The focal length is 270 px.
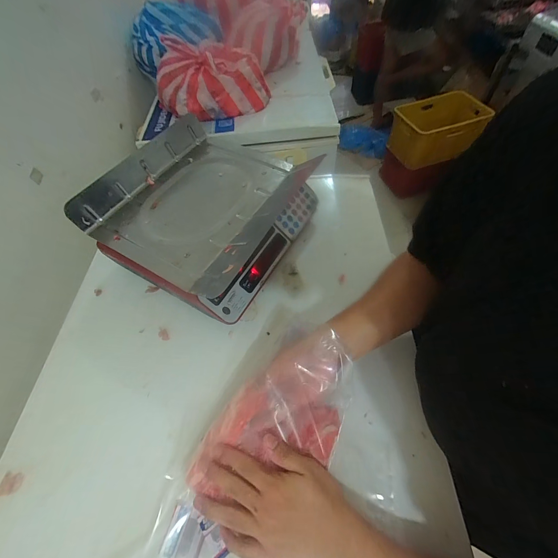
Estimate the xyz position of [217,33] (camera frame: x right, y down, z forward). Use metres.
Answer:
(-0.221, -0.879, 0.964)

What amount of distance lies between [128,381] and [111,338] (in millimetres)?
95

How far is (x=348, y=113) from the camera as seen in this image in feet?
7.948

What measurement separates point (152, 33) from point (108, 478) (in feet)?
4.077

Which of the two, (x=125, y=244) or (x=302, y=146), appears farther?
(x=302, y=146)

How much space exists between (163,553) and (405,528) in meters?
0.298

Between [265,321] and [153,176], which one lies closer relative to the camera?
[265,321]

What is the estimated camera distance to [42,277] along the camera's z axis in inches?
21.46

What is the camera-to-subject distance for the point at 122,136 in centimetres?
95.3

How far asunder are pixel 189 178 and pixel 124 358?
1.209 ft

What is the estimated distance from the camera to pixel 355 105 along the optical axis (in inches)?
93.27

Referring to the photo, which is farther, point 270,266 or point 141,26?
point 141,26

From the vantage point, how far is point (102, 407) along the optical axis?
1.404 feet

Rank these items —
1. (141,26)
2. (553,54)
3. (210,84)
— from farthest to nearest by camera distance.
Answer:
(553,54) → (141,26) → (210,84)

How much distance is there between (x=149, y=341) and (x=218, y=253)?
208 mm

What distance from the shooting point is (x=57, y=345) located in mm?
497

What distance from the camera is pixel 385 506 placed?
34.0 cm

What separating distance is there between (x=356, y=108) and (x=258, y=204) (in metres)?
2.392

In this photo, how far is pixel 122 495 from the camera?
0.368 metres

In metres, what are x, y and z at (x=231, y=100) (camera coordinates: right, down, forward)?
(-0.147, -0.546, 0.824)

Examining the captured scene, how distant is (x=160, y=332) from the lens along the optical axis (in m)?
0.493

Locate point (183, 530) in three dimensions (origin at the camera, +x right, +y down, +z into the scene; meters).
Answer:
(-0.122, 0.320, 0.344)

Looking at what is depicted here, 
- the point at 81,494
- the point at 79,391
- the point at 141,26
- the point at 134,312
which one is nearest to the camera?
the point at 81,494
